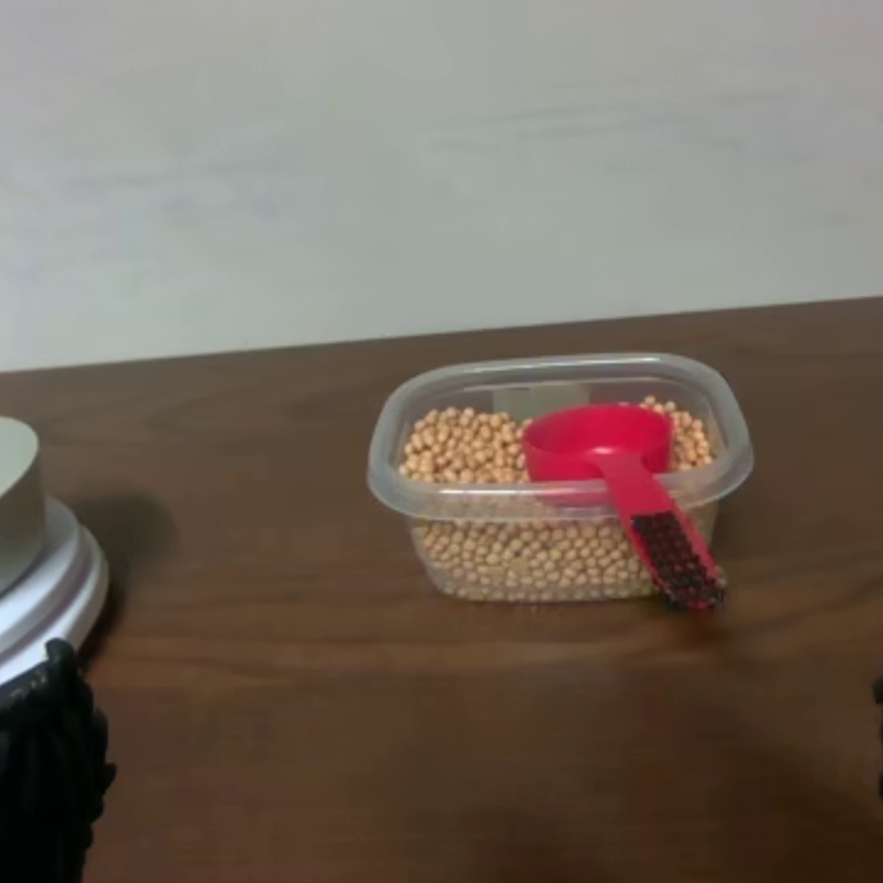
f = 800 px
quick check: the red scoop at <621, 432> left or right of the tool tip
For the red scoop at <621, 432>, it's right.
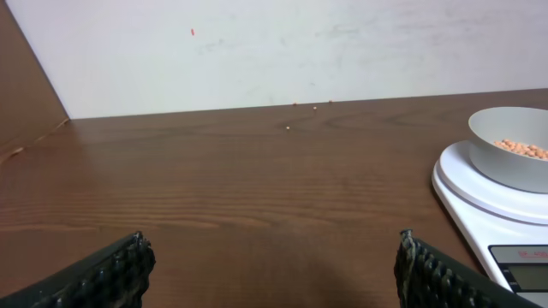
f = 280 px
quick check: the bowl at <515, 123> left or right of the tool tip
For the bowl at <515, 123>, it's right.
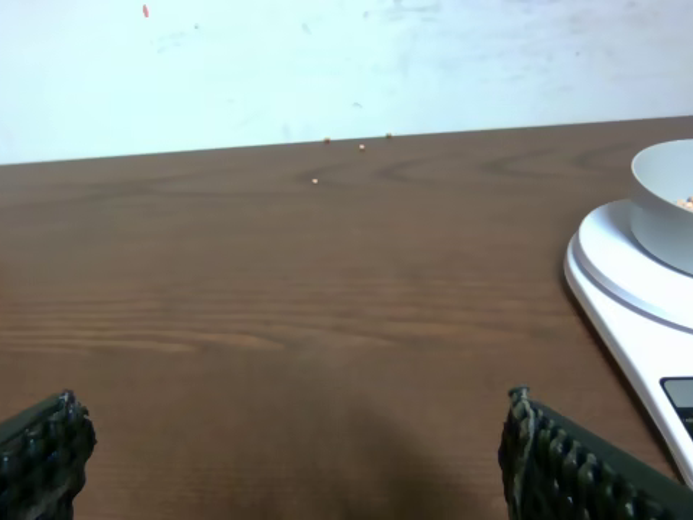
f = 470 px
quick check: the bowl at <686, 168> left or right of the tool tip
For the bowl at <686, 168>, it's right.
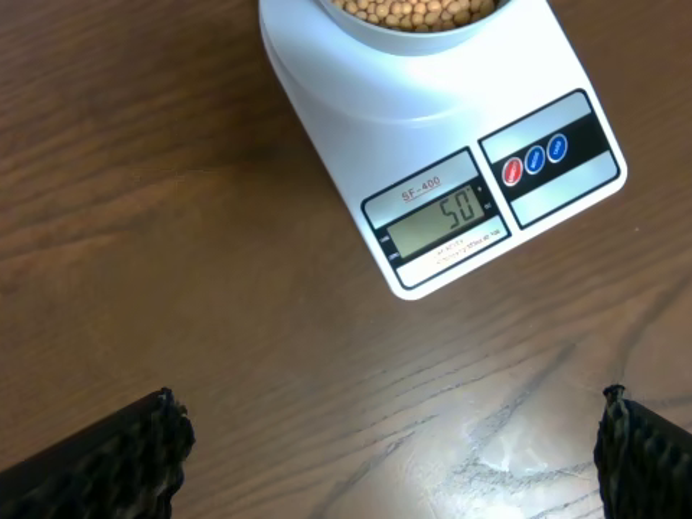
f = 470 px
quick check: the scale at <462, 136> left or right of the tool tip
For the scale at <462, 136>, it's right.
